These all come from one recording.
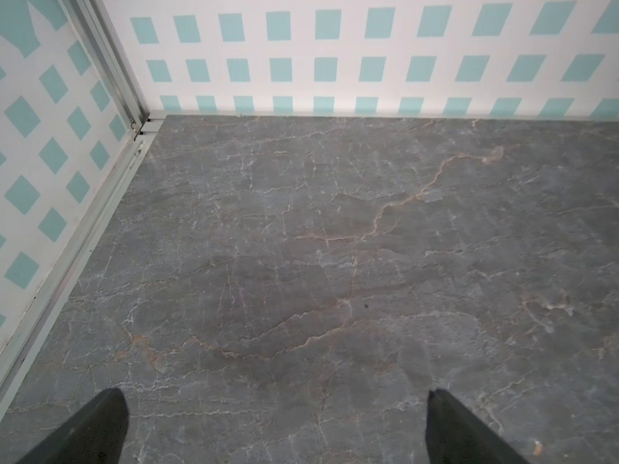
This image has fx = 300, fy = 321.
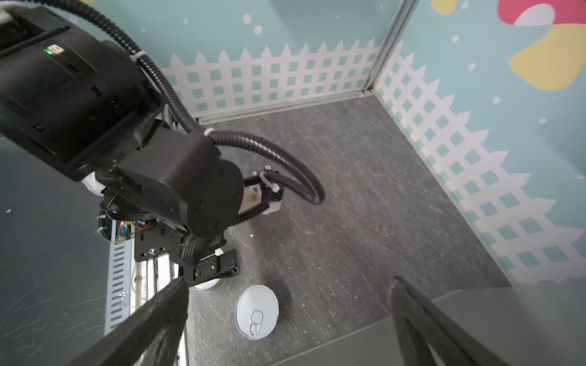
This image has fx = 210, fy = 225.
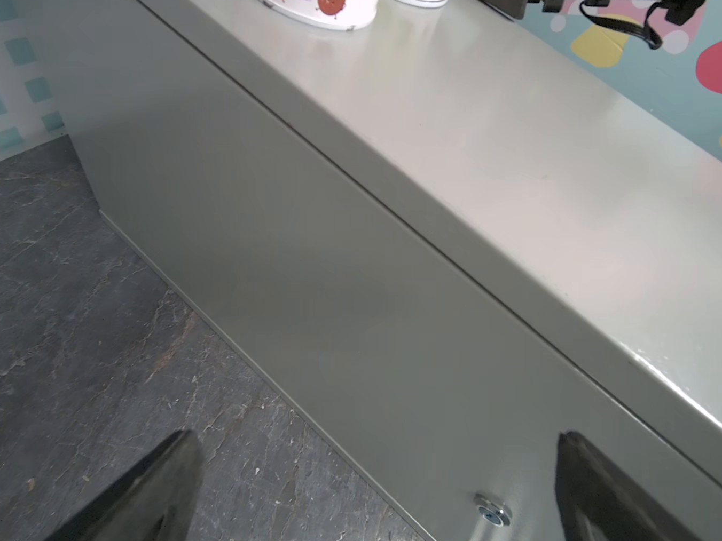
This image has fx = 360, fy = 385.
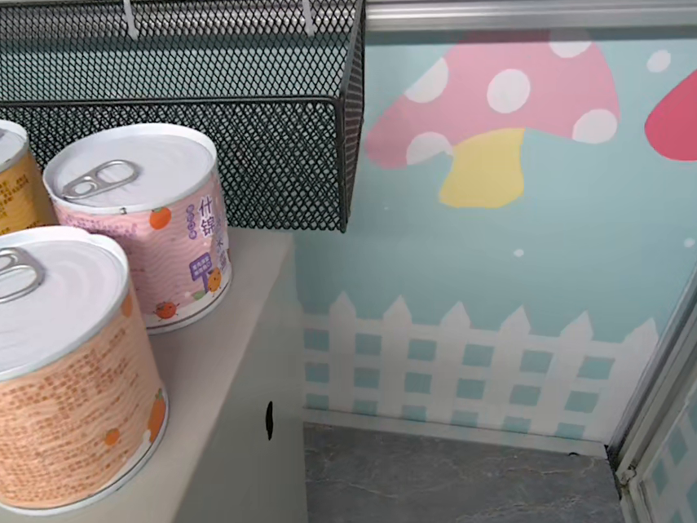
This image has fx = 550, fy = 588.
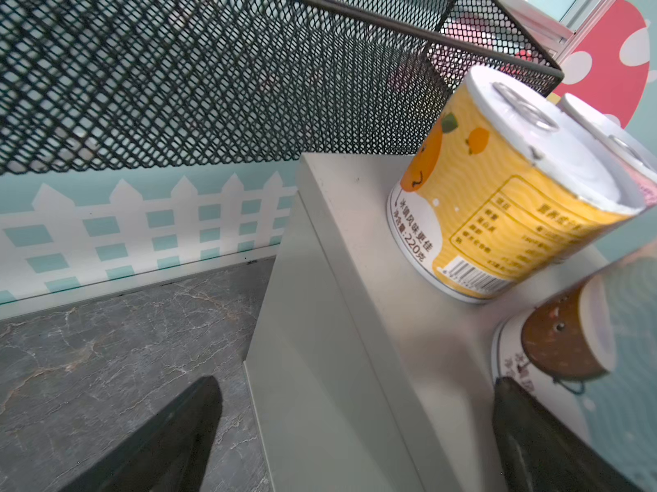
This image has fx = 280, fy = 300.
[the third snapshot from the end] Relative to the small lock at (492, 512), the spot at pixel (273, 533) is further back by 113 millimeters.
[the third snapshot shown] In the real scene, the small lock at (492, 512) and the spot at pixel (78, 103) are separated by 433 millimeters, point to point.
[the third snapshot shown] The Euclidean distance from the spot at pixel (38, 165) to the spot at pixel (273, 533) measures 510 millimeters.
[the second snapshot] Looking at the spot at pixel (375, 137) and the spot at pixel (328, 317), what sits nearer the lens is the spot at pixel (328, 317).
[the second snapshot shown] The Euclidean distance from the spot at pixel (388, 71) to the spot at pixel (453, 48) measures 220 millimeters.
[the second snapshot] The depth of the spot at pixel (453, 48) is 545 millimeters.
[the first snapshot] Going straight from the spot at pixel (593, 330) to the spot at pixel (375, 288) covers 162 millimeters.
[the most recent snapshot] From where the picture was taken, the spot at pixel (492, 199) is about 81 millimeters away.
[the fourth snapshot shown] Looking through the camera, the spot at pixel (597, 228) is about 523 millimeters away.
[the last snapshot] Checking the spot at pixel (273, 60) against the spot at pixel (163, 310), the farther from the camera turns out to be the spot at pixel (163, 310).
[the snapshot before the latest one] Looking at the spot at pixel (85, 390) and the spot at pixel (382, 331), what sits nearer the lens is the spot at pixel (85, 390).
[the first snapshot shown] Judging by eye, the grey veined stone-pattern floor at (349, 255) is 297 millimeters from the camera.
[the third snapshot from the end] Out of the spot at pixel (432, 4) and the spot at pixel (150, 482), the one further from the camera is the spot at pixel (432, 4).
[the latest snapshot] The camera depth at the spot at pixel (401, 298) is 108 millimeters.
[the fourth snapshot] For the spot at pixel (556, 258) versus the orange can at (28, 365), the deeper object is the spot at pixel (556, 258).
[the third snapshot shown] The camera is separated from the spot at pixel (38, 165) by 478 millimeters.
